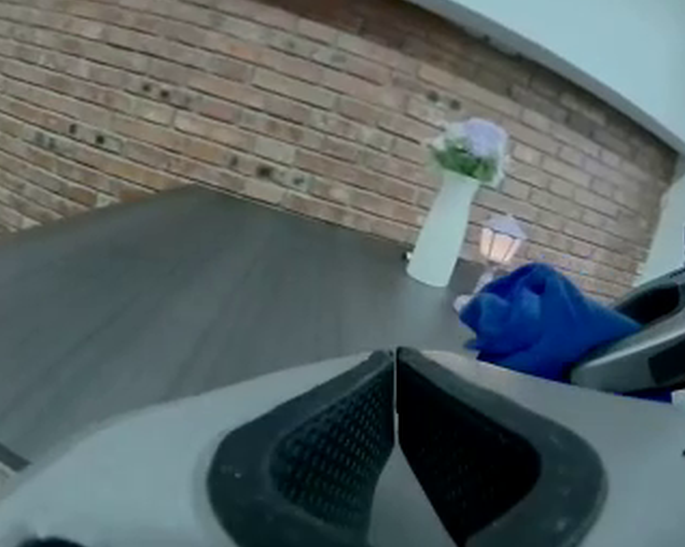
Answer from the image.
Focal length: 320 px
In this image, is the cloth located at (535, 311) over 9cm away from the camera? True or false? True
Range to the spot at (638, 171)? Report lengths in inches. 35.0
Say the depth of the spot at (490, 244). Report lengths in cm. 50.5
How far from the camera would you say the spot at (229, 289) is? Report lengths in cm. 40.0
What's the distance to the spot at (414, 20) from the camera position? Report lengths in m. 0.709
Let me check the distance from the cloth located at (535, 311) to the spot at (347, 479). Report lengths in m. 0.139
